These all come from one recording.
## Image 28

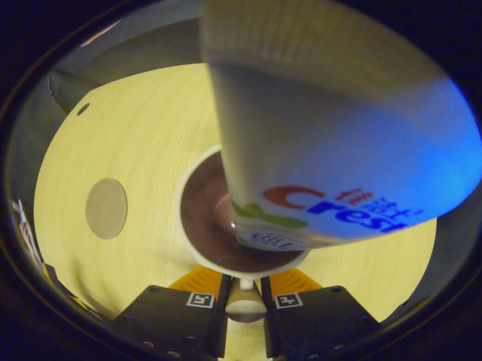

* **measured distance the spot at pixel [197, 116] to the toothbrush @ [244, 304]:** 0.247m.
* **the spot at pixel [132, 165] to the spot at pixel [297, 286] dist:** 0.240m.
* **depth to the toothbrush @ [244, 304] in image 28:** 0.062m.
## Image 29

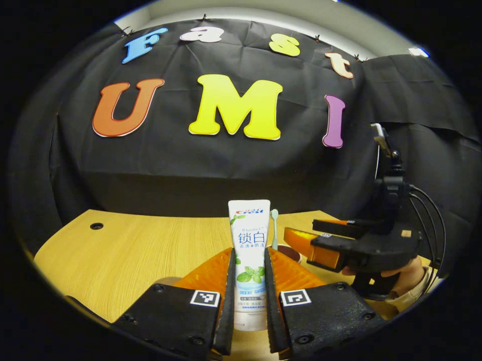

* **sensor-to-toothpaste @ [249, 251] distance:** 0.127m.
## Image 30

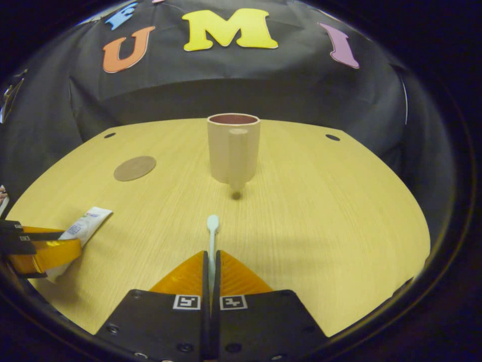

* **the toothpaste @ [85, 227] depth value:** 0.134m.
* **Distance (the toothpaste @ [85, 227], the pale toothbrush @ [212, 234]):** 0.186m.
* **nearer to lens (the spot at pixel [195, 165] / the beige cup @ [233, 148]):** The beige cup @ [233, 148].
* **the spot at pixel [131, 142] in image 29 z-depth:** 0.452m.
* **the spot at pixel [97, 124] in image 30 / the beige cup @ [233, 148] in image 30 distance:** 0.899m.
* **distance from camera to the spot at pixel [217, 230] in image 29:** 0.483m.
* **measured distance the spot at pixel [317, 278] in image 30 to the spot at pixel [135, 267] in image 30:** 0.203m.
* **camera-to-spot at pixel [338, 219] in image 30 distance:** 0.200m.
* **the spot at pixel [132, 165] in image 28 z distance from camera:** 0.188m.
